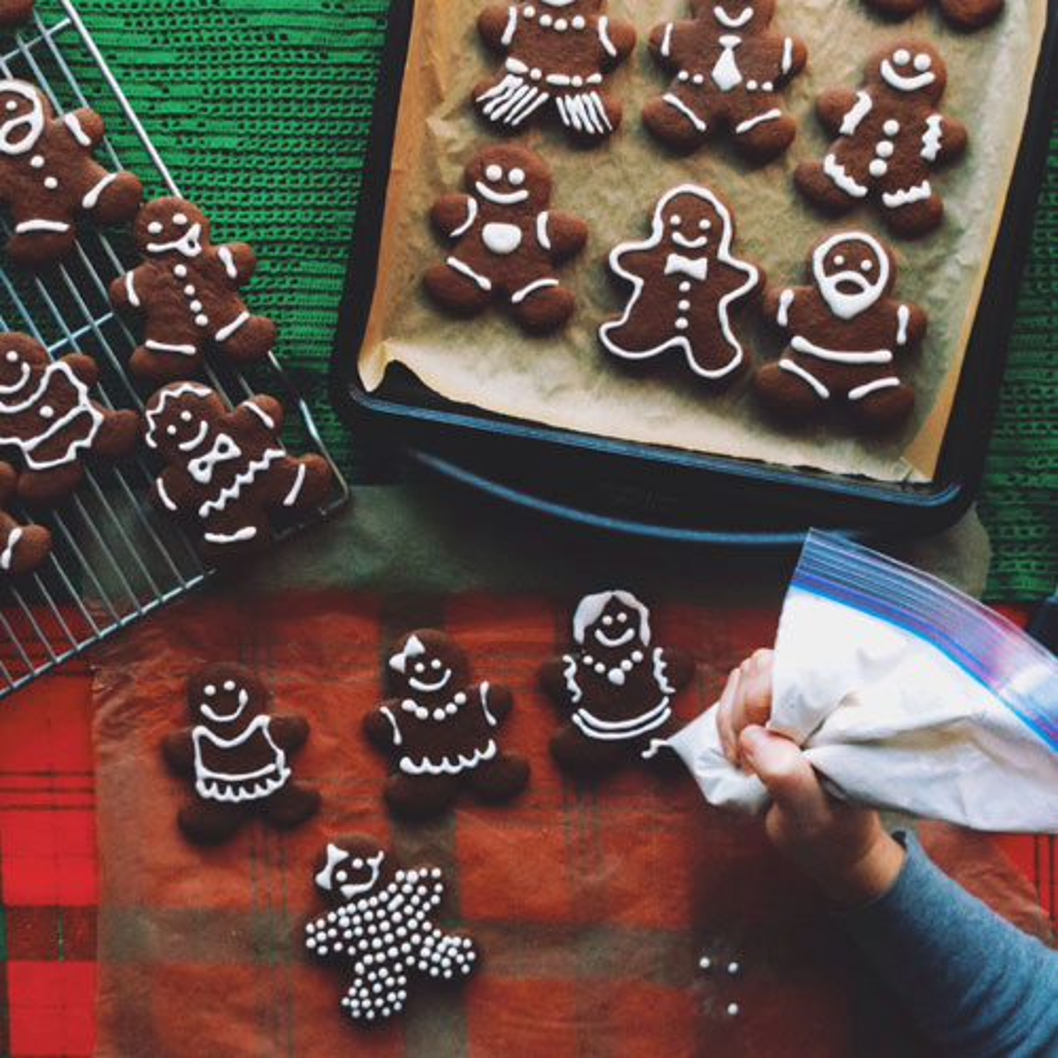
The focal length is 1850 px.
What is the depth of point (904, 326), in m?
0.880
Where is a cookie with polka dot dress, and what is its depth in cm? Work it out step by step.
Location: (381, 927)
Edges: (335, 838), (413, 989)
Span in pixels = sqrt((413 - 335)^2 + (989 - 838)^2) = 170 px
Actual span ≈ 8.3 cm
Depth = focal length * actual span / span in pixels = 1850 * 8.3 / 170 = 90.3 cm
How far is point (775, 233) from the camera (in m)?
0.899
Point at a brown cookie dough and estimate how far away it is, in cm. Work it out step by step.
Location: (684, 288)
Edges: (690, 369), (692, 187)
Span in pixels = sqrt((692 - 690)^2 + (369 - 187)^2) = 182 px
Actual span ≈ 8.7 cm
Depth = focal length * actual span / span in pixels = 1850 * 8.7 / 182 = 88.4 cm
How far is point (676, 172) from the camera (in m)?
0.897
